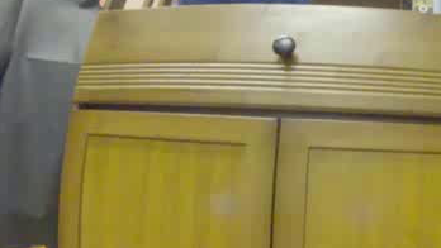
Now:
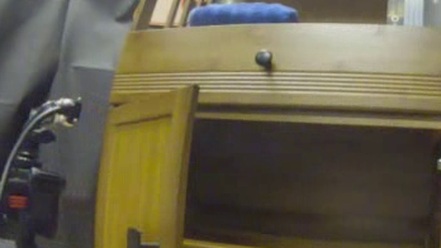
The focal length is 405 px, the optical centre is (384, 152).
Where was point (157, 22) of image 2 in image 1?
[133, 6]
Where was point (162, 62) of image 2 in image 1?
[144, 50]
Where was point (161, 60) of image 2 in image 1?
[142, 47]
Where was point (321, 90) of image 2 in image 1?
[353, 87]
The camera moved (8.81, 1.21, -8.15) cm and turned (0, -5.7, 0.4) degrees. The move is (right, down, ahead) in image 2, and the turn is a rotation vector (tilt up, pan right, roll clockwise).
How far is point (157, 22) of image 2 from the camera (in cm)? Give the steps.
In image 1: (133, 6)
Lens distortion: too large to triangulate
Estimated depth ≈ 67.7 cm
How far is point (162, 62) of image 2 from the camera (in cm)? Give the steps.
In image 1: (144, 50)
Lens distortion: too large to triangulate
Estimated depth ≈ 50.8 cm
